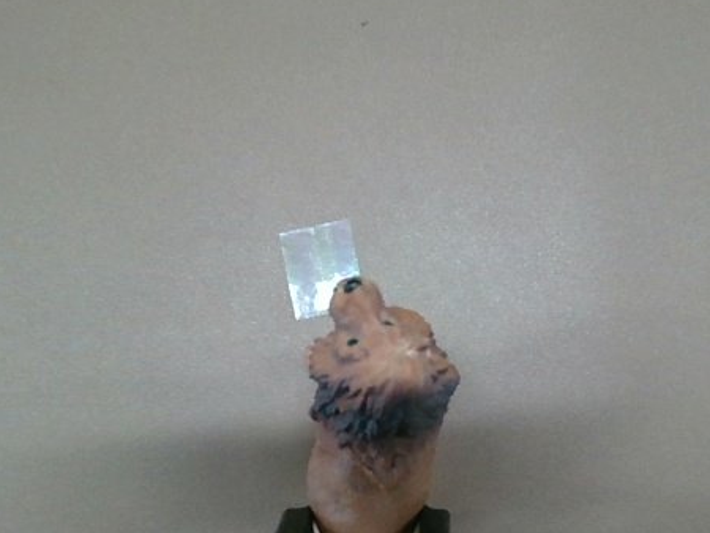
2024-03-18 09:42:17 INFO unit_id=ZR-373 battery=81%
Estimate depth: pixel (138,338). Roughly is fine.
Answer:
0.20 m
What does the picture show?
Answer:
It shows a lion-like figurine between dark gripper tips, above a plain surface with a small shiny square on it.
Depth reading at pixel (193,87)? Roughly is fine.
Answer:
0.21 m
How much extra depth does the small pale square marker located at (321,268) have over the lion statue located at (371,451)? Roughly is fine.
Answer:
0.08 m
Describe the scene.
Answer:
A brown animal figurine with a dark-edged mane, resembling a lion, is at the bottom of the view, with dark gripper tips on either side of its base. Beside its nose, a small shiny, iridescent square lies on a plain greyish-beige surface. The rest of the surface is nearly empty.
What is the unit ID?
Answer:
ZR-373
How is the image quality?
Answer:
The image is somewhat soft and grainy, with dull lighting and a shadow near the bottom.
